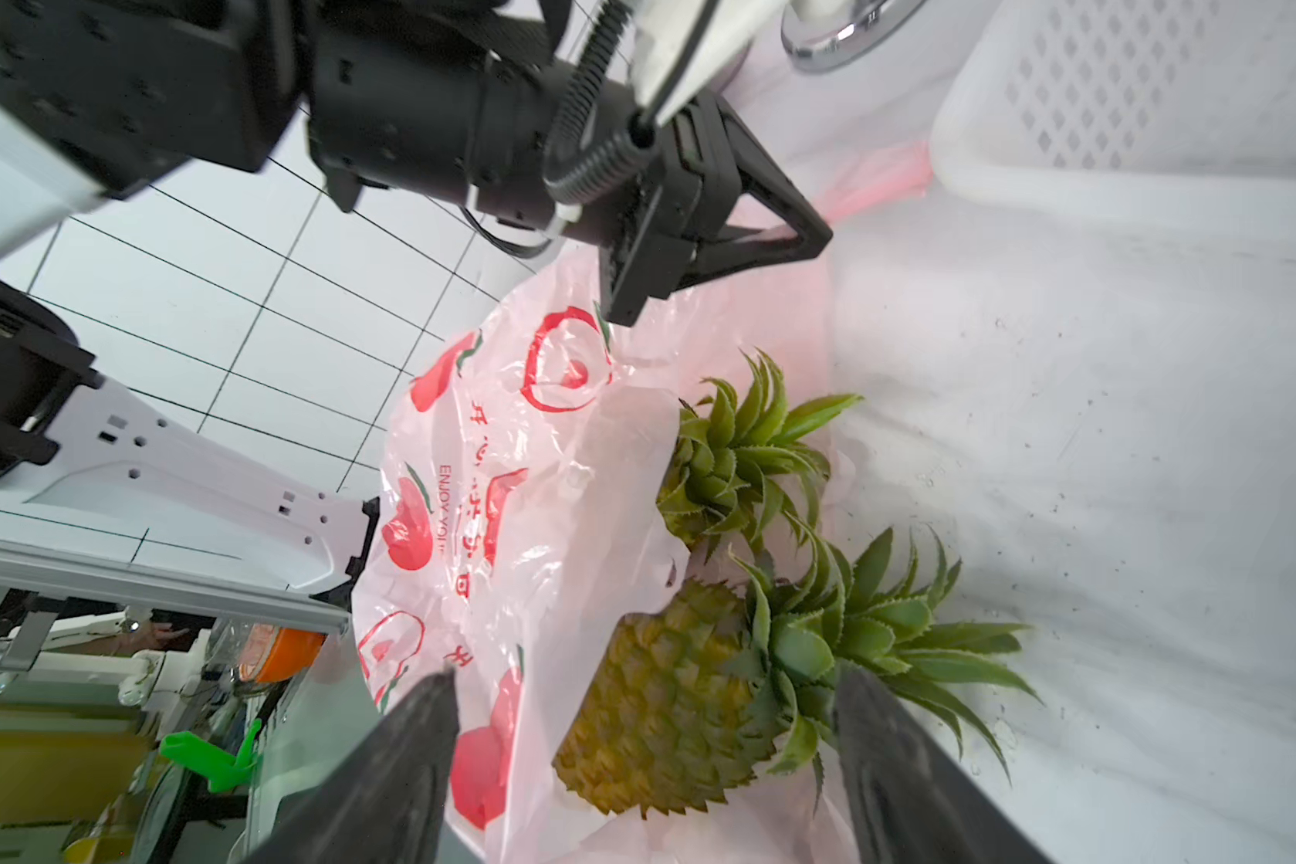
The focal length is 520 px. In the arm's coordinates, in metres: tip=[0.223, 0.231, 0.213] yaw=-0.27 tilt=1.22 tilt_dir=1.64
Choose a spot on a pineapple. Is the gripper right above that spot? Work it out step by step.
Pineapple: pixel (715, 678)
Spot straight below the gripper: (958, 766)
Offset right in the picture ~ -0.059 m
Offset up in the picture ~ 0.026 m
Picture right, in the arm's axes = (cos(yaw), sin(yaw)) = (cos(-0.27), sin(-0.27)) = (0.964, -0.267)
Picture up, in the arm's axes = (-sin(yaw), cos(yaw)) = (0.267, 0.964)
Move = offset right * picture right + offset up * picture up = -0.059 * (0.964, -0.267) + 0.026 * (0.267, 0.964) = (-0.050, 0.041) m
Goal = tip + move = (0.223, 0.231) + (-0.050, 0.041) = (0.173, 0.272) m
Length of the move = sqrt((-0.050)**2 + 0.041**2) = 0.065 m
Lined up (within 0.02 m)? 0.065 >= 0.02, so no
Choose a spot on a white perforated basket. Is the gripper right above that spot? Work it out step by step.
White perforated basket: pixel (1179, 89)
Spot straight below the gripper: (958, 766)
Offset right in the picture ~ 0.181 m
Offset up in the picture ~ 0.244 m
Picture right, in the arm's axes = (cos(yaw), sin(yaw)) = (cos(-0.27), sin(-0.27)) = (0.964, -0.267)
Picture up, in the arm's axes = (-sin(yaw), cos(yaw)) = (0.267, 0.964)
Move = offset right * picture right + offset up * picture up = 0.181 * (0.964, -0.267) + 0.244 * (0.267, 0.964) = (0.240, 0.187) m
Goal = tip + move = (0.223, 0.231) + (0.240, 0.187) = (0.463, 0.418) m
Length of the move = sqrt(0.240**2 + 0.187**2) = 0.304 m
Lined up (within 0.02 m)? 0.304 >= 0.02, so no
